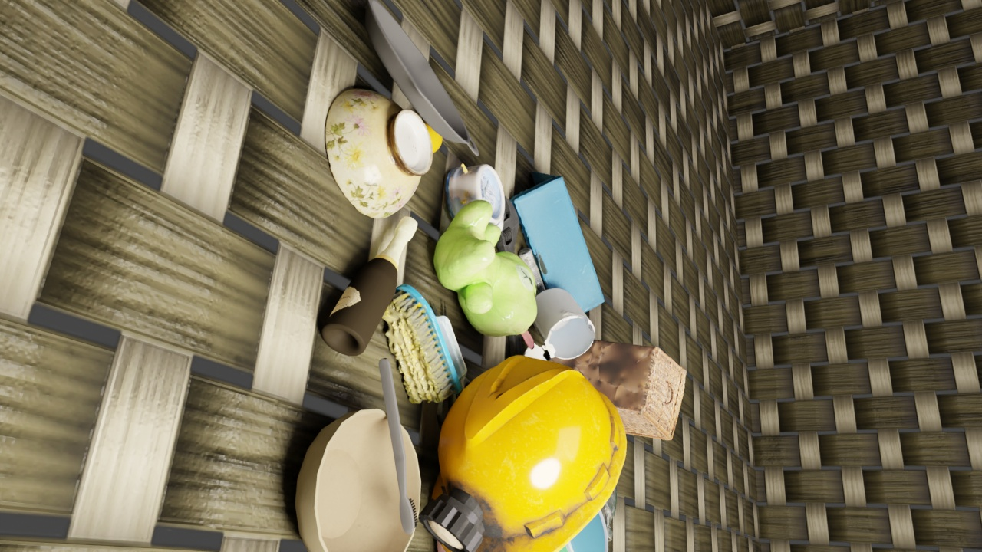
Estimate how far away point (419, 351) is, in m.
0.756
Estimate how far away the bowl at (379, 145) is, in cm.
76.8
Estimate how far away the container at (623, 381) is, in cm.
107.8
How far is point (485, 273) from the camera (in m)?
0.837
